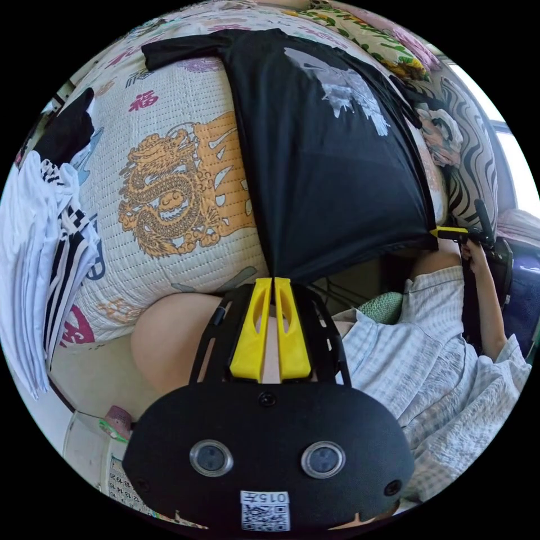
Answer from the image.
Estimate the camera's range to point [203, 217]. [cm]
19.8 centimetres
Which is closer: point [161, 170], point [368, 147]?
Point [161, 170]
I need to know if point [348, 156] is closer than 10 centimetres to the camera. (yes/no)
No
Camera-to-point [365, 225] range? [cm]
28.9 centimetres
